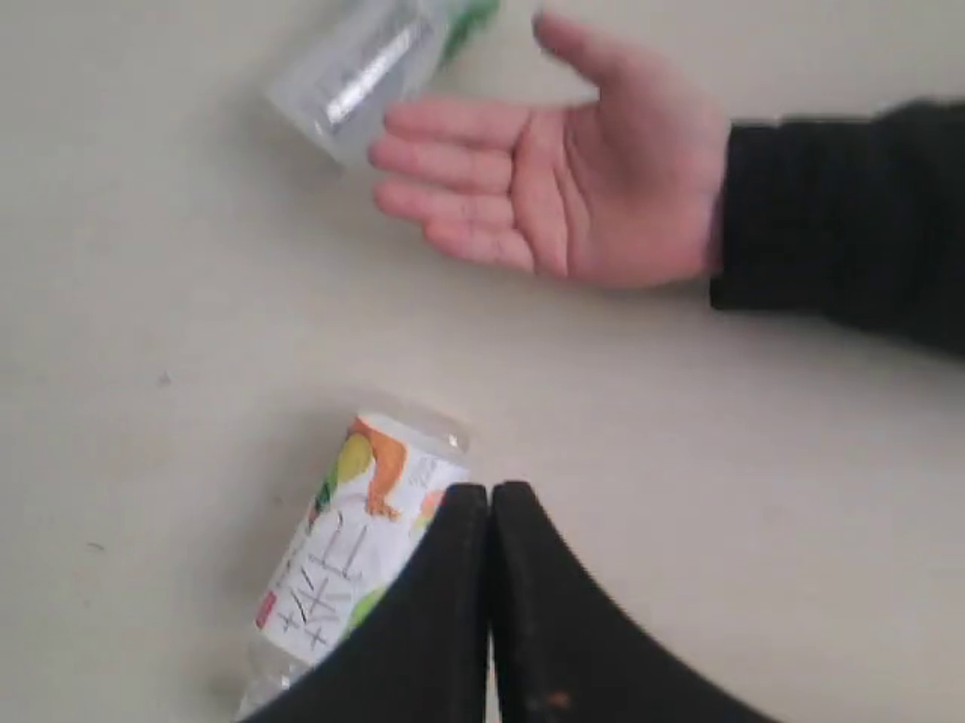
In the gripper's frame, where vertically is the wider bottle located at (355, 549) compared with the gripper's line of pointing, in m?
0.136 down
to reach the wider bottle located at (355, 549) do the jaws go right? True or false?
false
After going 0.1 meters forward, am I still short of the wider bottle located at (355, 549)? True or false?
true
